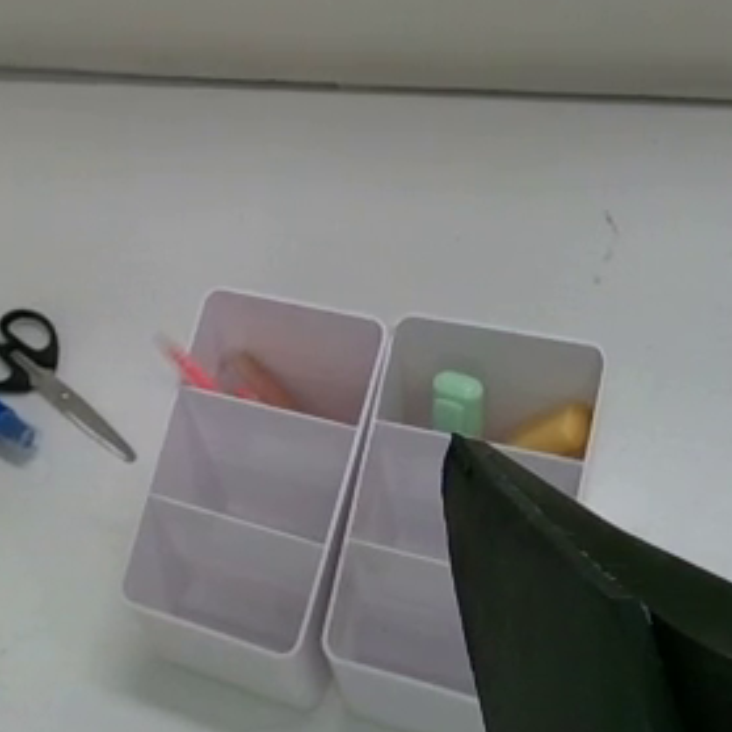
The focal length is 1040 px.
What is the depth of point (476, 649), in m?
0.132
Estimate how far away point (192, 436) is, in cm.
52.6
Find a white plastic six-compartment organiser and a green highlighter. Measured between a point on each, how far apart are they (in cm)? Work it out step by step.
White plastic six-compartment organiser: pixel (289, 560), depth ≈ 48.4 cm
Green highlighter: pixel (460, 392), depth ≈ 46.4 cm
Offset in the image plane ≈ 10.9 cm
Depth offset = 48.4 − 46.4 = 2.0 cm
Straight-line distance = √(offset in the image plane² + depth offset²) = √(10.9² + 2.0²) = 11.1 cm
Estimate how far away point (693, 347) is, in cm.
59.6
